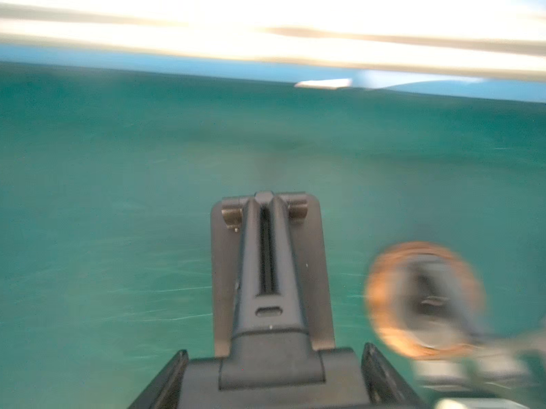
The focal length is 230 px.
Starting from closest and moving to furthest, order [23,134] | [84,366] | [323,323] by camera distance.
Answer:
[323,323] < [84,366] < [23,134]

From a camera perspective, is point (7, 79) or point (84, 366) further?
point (7, 79)

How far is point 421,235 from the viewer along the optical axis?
0.22m

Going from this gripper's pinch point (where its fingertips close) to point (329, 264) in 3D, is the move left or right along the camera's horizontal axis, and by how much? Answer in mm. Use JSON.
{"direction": "right", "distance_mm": 53}

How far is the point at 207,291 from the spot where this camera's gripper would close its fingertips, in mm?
121

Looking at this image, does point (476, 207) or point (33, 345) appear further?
point (476, 207)

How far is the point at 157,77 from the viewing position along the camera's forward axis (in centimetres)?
26.4

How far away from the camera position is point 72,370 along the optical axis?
0.564ft

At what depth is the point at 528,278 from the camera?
0.21 meters

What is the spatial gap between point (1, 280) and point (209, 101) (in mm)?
244

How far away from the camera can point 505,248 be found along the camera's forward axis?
0.22m

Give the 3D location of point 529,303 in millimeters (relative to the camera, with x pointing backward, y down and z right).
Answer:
(-201, 83, 232)

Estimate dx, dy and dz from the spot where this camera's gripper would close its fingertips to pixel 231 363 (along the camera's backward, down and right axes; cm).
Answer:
(2.2, -1.3, -1.1)

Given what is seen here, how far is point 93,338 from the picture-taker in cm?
18.0

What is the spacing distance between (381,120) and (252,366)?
0.860 ft

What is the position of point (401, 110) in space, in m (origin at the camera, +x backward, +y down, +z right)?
(-0.262, -0.095, 0.141)

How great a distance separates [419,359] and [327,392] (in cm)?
17.7

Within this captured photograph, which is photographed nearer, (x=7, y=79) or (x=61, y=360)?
(x=61, y=360)

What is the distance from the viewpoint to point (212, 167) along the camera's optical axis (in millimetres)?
233

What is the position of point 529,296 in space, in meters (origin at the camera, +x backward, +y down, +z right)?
(-0.203, 0.078, 0.233)

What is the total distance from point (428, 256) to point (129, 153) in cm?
30.4

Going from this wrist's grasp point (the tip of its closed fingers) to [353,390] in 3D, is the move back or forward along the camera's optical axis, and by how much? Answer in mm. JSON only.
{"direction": "back", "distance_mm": 31}

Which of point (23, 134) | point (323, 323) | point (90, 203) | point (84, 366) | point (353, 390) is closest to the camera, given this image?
point (353, 390)

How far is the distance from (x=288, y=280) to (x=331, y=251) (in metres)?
0.13

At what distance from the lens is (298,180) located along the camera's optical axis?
231mm

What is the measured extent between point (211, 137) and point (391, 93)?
205 millimetres

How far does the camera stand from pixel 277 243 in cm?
10.8
